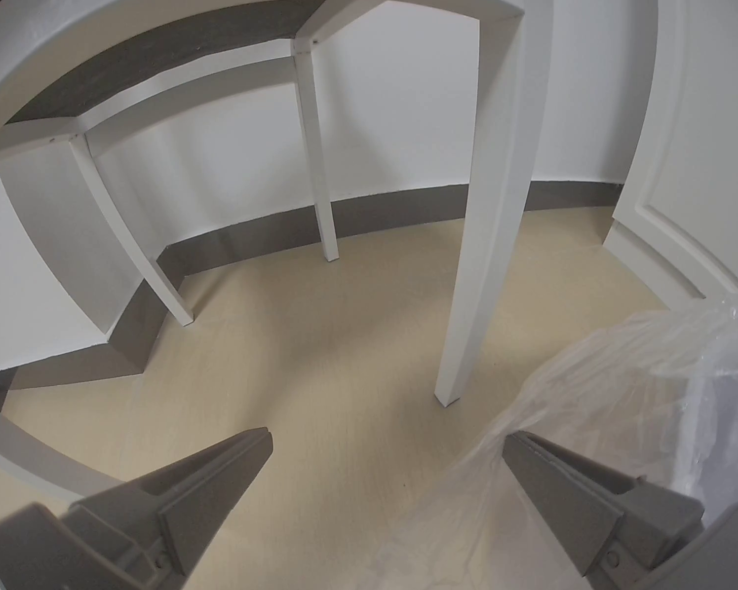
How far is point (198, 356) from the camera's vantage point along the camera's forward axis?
393mm

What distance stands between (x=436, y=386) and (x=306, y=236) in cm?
44.4

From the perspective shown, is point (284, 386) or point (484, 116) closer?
point (484, 116)

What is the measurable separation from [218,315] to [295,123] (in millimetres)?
397

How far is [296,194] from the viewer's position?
52.0 centimetres

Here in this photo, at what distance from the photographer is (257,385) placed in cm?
34.5

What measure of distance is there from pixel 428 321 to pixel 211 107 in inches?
21.76

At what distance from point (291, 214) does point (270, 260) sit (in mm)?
113

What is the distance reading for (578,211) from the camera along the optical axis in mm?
642

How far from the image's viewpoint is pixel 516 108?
0.09m

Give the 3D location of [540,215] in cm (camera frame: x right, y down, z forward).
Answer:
(48.8, -23.5, 63.0)

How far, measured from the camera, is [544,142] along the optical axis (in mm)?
522

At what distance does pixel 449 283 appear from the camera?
0.46m

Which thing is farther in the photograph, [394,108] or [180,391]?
[394,108]

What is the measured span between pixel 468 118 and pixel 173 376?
2.505 ft

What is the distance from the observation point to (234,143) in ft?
1.40

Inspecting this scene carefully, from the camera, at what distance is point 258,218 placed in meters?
0.53

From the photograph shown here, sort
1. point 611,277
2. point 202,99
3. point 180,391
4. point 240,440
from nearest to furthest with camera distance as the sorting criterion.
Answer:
1. point 240,440
2. point 202,99
3. point 180,391
4. point 611,277

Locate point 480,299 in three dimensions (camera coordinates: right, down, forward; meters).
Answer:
(0.075, 0.003, 0.165)

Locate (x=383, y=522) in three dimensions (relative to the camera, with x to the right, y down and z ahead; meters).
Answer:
(0.012, 0.235, 0.208)

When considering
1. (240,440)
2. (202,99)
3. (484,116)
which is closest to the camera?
(240,440)

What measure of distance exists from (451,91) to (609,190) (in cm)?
69.3

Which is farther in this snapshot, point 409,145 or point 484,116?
point 409,145
